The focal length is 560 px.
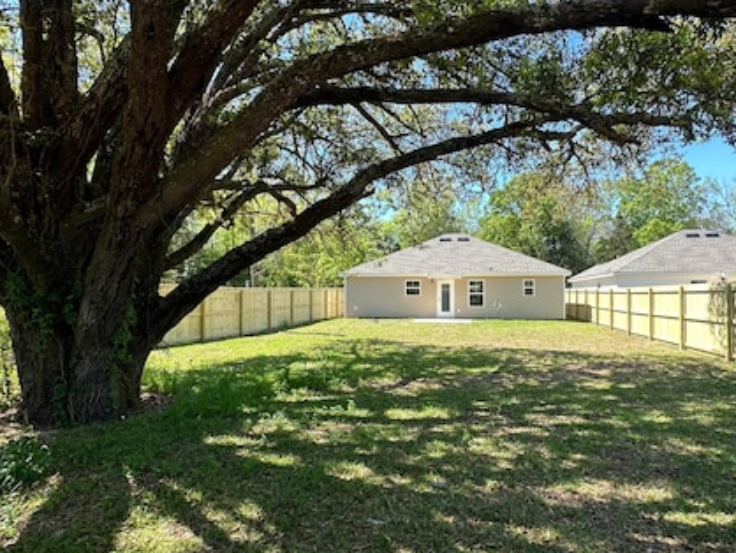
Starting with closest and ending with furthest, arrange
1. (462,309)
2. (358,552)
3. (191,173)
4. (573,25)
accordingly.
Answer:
(358,552) < (573,25) < (191,173) < (462,309)

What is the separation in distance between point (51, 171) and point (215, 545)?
4.30 meters

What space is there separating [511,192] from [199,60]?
7.55m

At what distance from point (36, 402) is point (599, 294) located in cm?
2053

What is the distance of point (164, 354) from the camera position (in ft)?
40.5

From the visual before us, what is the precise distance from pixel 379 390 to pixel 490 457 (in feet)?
11.1

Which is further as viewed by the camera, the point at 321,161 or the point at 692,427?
the point at 321,161

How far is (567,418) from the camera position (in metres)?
5.90

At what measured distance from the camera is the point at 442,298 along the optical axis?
27676 mm

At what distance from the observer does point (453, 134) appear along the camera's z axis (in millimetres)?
9902

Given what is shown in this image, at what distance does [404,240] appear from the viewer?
43888mm

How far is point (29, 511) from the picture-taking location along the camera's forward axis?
143 inches

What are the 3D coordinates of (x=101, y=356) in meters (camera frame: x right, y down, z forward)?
(-2.67, 0.82, 5.85)

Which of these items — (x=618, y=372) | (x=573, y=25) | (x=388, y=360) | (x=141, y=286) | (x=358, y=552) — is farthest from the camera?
(x=388, y=360)

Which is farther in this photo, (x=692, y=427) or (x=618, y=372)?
(x=618, y=372)

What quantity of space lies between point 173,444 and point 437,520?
2.70 m

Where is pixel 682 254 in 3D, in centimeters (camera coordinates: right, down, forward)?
(1370, -94, 2310)

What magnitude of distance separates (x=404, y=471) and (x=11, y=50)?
27.6 ft

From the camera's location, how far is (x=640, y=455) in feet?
14.8

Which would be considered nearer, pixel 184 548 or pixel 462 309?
pixel 184 548

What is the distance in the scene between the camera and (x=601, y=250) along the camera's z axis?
4205 cm

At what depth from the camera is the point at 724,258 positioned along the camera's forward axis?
73.7 ft

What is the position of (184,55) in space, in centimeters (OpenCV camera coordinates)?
(-142, -173, 454)
